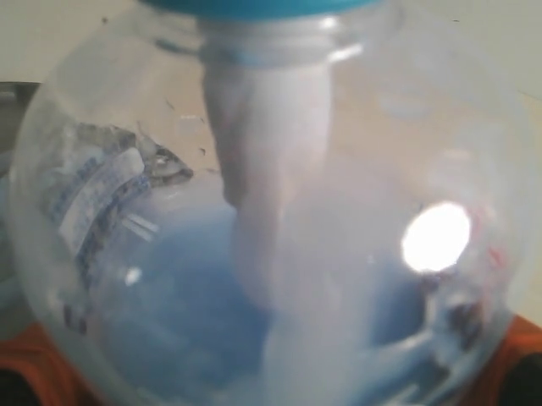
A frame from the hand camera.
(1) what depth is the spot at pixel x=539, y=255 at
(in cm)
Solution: About 30.9 cm
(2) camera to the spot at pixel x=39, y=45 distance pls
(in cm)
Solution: About 35.8 cm
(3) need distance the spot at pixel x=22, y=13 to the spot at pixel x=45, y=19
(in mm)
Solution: About 21 mm
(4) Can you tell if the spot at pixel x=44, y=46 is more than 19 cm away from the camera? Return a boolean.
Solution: True
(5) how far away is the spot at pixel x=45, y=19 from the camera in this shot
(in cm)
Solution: About 38.5 cm
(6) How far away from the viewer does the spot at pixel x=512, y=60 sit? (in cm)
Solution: About 42.1 cm
